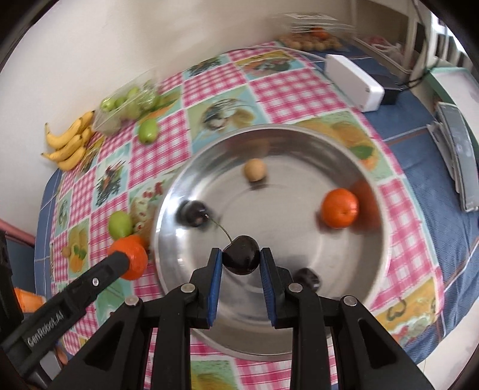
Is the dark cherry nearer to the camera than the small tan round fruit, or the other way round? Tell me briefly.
Closer: the dark cherry

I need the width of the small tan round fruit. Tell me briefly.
About 1.0 inches, judging by the image.

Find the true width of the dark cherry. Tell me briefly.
Maybe 1.1 inches.

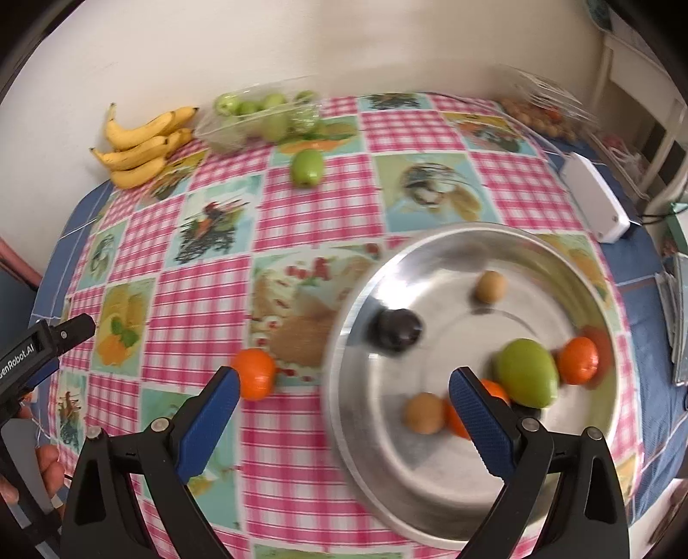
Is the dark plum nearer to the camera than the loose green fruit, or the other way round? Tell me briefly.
Closer: the dark plum

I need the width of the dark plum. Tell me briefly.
About 1.3 inches, judging by the image.

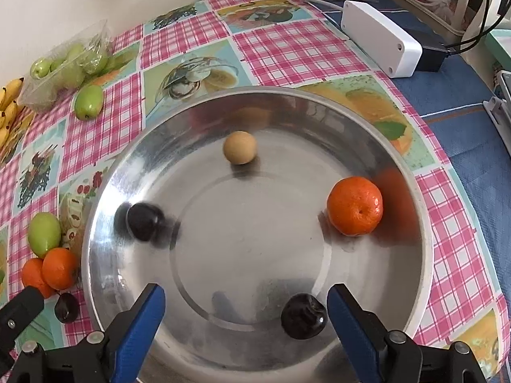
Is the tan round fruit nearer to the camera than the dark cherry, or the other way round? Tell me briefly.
Closer: the dark cherry

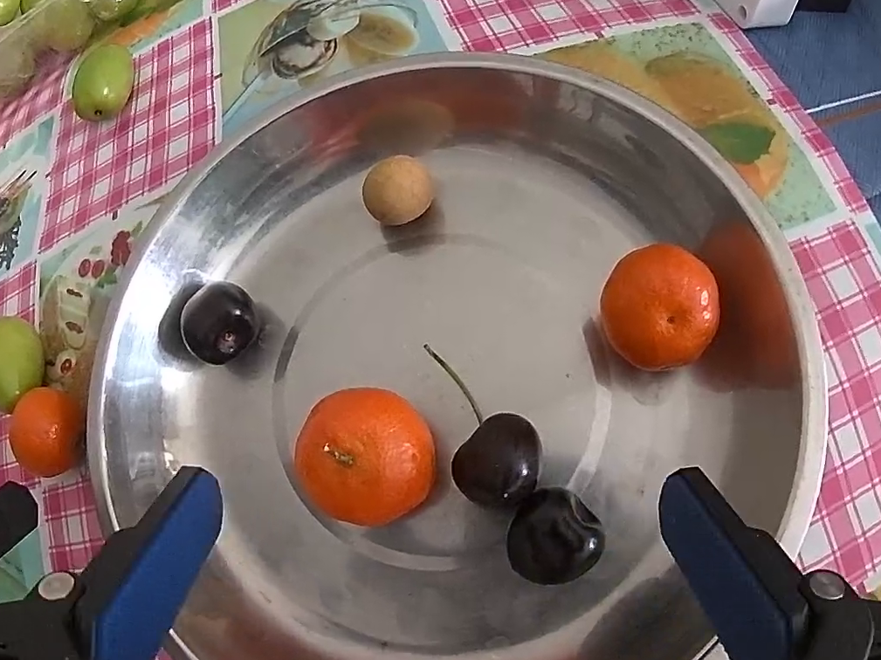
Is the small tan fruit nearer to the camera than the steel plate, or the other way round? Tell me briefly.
Closer: the steel plate

